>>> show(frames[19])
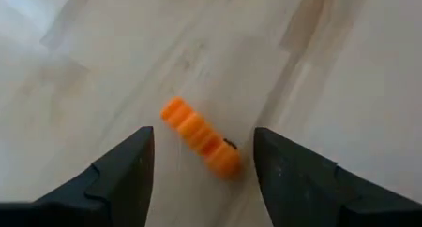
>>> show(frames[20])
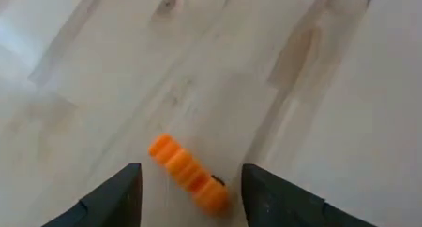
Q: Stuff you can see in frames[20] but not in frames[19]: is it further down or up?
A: Up.
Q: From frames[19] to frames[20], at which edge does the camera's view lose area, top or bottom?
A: Bottom.
